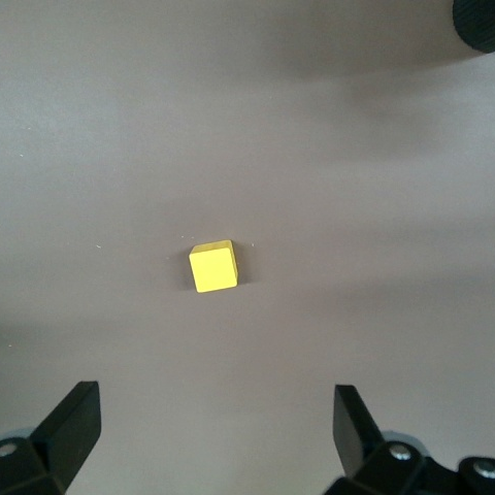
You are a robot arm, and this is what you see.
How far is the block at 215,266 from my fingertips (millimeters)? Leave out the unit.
315

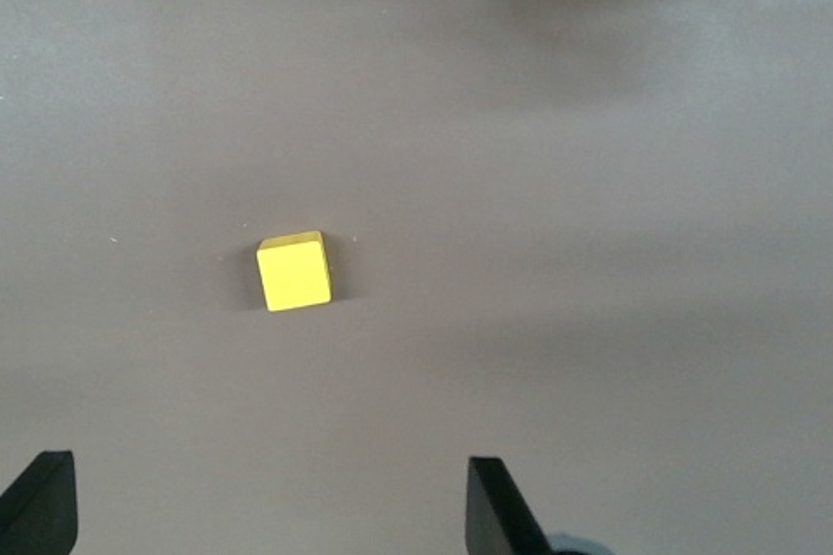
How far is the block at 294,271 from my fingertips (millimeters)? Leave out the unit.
347

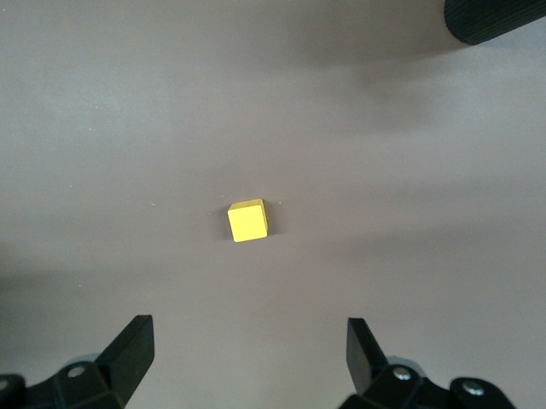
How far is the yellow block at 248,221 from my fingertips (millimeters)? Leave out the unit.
318

